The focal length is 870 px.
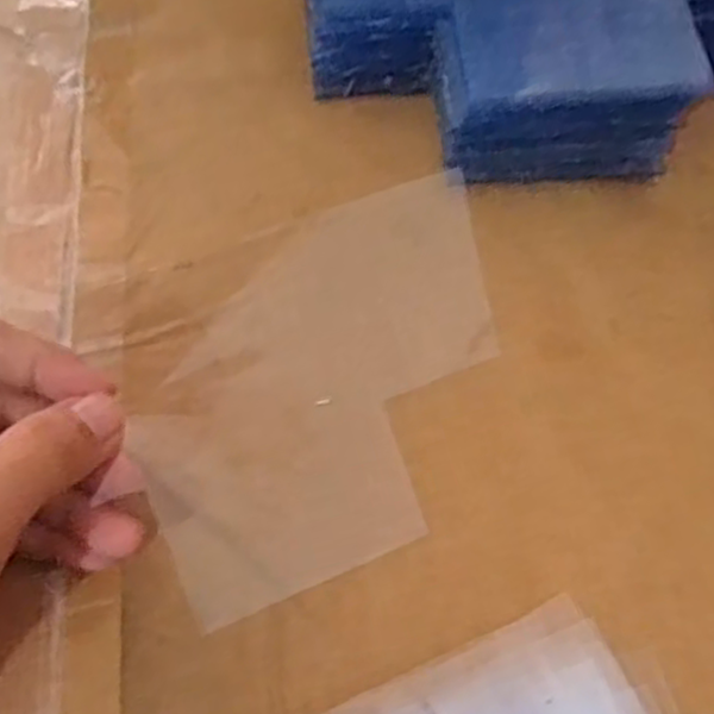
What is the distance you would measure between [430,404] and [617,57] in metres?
0.14

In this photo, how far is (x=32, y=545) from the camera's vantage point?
0.26 m

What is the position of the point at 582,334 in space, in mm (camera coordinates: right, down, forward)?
(80, -6, 313)

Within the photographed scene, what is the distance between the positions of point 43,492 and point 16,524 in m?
0.01

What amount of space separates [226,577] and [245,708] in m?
0.04

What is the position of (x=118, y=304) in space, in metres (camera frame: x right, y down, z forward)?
(-0.086, -0.018, 0.315)

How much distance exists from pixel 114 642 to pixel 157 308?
11.9 cm

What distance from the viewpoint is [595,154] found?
334 mm

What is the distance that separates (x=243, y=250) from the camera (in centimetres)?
32.9

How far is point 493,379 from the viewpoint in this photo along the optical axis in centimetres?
30.2

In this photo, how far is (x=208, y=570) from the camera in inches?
10.56

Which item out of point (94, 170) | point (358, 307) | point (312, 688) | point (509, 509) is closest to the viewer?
point (312, 688)

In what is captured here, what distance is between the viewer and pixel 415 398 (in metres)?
0.30

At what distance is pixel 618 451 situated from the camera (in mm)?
293

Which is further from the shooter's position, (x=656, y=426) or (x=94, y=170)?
(x=94, y=170)

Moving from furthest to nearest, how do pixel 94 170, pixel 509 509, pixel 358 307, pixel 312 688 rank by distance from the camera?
pixel 94 170 → pixel 358 307 → pixel 509 509 → pixel 312 688

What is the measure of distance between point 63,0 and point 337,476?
0.24m

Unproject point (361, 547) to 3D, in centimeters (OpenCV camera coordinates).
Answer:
(0.1, 6.3, 27.6)

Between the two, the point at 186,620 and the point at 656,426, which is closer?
the point at 186,620

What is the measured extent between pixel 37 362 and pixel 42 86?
0.549 feet

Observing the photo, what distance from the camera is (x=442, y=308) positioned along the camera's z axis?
0.31 m

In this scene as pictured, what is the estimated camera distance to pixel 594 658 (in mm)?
258

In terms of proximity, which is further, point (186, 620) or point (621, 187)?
point (621, 187)
